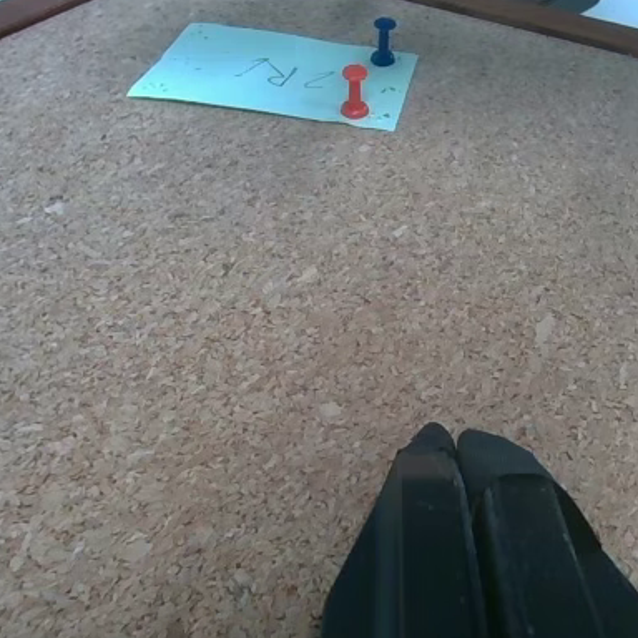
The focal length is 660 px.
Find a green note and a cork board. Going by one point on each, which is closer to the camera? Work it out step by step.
Green note: at (271, 78), depth ≈ 18.9 cm
Cork board: at (120, 459), depth ≈ 10.4 cm
Compare the depths: 10.4 < 18.9
Answer: cork board
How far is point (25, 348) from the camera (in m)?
0.118
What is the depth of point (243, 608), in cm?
9.0
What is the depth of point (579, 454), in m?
0.110
